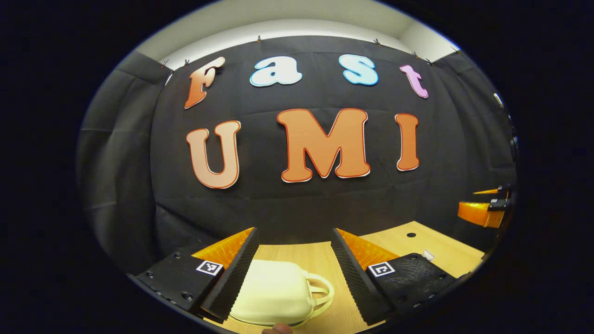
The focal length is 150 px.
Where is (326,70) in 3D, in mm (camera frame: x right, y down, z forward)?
(150, -553, 567)

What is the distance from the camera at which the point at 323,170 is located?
0.63m

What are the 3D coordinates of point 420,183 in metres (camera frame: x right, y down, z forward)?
(0.734, 0.089, 0.652)

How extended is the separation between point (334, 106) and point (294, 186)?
0.45 m

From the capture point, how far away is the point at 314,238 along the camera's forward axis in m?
0.71

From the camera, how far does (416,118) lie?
0.59 metres

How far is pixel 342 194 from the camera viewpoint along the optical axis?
66.2 cm

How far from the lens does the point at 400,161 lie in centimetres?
62.5

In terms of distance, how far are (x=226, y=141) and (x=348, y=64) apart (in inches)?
29.84

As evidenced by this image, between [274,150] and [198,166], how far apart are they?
40.6 cm

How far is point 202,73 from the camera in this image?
0.58m

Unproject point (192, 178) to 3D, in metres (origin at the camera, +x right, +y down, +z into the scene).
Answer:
(-0.538, 0.054, 0.636)

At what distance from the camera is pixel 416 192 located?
658mm

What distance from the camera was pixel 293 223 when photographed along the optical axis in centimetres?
69.2

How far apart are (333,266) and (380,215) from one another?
1.253 feet

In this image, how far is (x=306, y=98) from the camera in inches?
23.41

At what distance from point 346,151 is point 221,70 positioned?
0.85 metres

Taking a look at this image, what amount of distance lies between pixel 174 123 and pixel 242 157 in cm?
53.0
